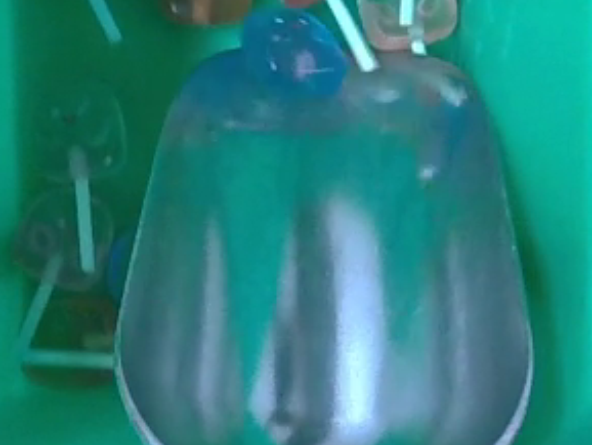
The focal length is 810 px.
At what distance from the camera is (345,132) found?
0.15 metres

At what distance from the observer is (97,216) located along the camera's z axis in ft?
0.58

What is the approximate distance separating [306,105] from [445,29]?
4.0 cm

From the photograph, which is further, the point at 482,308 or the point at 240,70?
the point at 240,70

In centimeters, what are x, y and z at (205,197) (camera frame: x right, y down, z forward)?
(-1.5, -0.4, 13.6)

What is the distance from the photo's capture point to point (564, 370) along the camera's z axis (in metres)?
0.12

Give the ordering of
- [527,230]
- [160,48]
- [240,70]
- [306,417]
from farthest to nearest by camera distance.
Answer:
[160,48] > [240,70] > [527,230] > [306,417]

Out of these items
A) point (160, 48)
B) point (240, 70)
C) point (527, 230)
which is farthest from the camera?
point (160, 48)

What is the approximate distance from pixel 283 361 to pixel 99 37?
0.10 metres

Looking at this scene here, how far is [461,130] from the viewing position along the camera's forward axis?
0.15m

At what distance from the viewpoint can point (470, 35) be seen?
169mm

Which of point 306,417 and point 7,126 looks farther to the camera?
point 7,126

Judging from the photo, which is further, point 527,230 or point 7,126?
point 7,126

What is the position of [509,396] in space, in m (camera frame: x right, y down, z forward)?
(0.029, 0.024, 0.107)

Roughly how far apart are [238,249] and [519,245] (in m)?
0.05

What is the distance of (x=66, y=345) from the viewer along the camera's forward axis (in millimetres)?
170

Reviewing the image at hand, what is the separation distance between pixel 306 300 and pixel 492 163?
1.74 inches

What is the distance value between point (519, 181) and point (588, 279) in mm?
31

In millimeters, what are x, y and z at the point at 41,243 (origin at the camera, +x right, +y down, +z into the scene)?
(-54, 5, 172)

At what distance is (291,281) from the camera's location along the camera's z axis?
12.4cm

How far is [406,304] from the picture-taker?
12.2 centimetres

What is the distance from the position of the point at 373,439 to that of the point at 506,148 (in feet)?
0.21

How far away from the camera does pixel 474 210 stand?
5.23 inches
